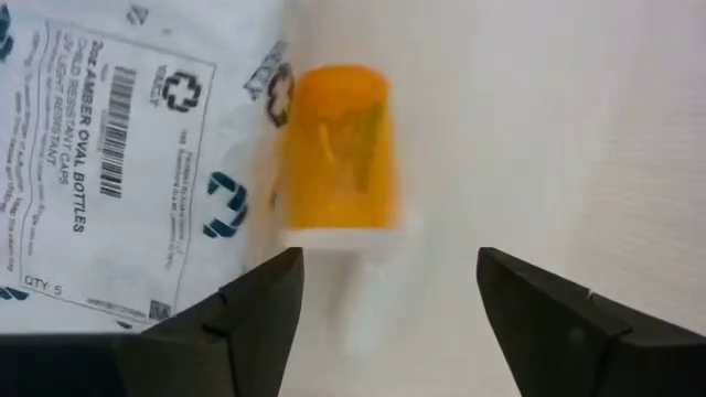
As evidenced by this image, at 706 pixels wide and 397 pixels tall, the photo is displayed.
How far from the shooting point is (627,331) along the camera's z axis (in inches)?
2.31

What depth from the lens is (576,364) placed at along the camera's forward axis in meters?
0.065

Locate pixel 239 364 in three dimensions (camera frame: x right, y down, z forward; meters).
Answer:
(-0.020, 0.029, 0.063)

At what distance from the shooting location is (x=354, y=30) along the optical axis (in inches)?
6.82

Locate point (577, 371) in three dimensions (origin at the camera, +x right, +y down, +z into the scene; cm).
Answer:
(4.1, 3.1, 6.5)

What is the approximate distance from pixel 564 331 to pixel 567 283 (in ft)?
0.046

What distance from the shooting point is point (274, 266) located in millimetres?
89

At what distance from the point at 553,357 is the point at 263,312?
6.0cm

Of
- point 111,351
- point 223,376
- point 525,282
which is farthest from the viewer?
point 525,282

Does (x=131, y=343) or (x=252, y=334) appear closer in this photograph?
(x=131, y=343)

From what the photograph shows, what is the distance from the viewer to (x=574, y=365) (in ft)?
0.216

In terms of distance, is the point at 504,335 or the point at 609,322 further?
the point at 504,335

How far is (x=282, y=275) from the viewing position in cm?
8.5

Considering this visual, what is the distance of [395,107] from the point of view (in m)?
0.183

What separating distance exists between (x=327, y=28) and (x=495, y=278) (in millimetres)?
139

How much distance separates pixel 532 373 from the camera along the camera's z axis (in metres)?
0.079

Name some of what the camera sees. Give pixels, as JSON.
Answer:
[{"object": "packet", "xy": [100, 165]}]
